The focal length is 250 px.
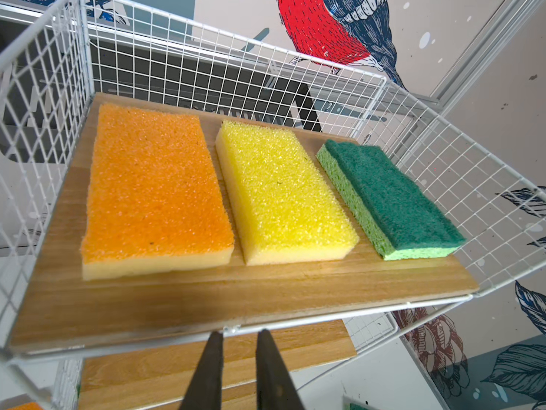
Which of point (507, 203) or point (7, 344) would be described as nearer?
point (7, 344)

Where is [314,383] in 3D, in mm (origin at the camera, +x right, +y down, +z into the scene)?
(79, 335, 530)

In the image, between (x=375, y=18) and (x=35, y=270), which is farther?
(x=375, y=18)

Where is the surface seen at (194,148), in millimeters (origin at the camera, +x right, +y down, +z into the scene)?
(-54, -36, 162)

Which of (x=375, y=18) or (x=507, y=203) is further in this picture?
(x=507, y=203)

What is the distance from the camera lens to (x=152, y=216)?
0.116 meters

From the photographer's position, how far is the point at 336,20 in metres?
0.434

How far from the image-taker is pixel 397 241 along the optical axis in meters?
0.186

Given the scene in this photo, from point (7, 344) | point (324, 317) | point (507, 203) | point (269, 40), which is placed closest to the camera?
point (7, 344)

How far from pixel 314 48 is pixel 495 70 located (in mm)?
390

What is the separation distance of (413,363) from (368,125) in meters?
0.540

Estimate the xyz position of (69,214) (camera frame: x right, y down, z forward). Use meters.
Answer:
(-0.107, 0.005, 0.118)

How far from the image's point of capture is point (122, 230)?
0.345 feet

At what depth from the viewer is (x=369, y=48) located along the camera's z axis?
49.5cm

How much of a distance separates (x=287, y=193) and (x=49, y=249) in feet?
0.434

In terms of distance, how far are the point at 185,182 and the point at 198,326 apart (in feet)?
0.235

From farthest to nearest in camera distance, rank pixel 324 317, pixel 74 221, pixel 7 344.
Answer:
pixel 324 317
pixel 74 221
pixel 7 344

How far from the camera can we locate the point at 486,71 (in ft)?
1.902

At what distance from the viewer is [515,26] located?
53.3 centimetres

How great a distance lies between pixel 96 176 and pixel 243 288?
0.094 metres

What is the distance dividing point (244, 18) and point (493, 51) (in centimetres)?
51.6

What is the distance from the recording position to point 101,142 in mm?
132

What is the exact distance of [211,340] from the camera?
0.085m
